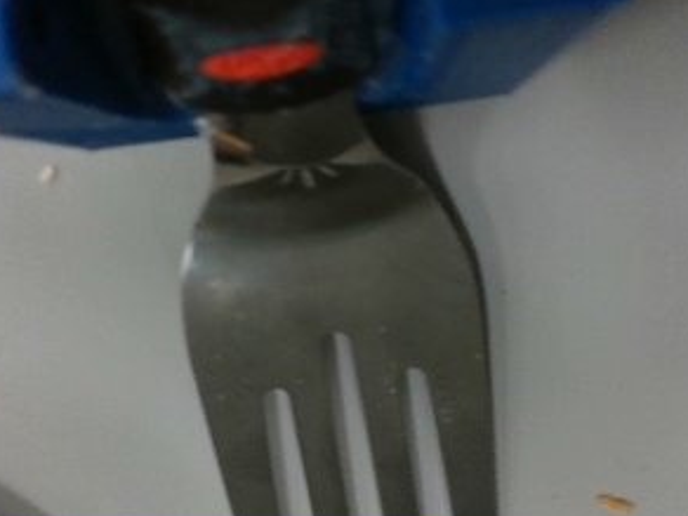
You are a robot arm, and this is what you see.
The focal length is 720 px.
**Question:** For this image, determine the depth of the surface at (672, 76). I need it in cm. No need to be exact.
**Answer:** Roughly 9 centimeters

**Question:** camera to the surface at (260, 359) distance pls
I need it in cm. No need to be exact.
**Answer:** Roughly 11 centimeters

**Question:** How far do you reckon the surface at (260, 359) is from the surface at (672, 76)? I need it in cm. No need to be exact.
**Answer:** Roughly 7 centimeters

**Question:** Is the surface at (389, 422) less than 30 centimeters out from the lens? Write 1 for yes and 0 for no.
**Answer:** 1

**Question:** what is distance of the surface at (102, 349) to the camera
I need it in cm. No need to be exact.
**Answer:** Roughly 11 centimeters

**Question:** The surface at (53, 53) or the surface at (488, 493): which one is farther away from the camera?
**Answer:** The surface at (488, 493)

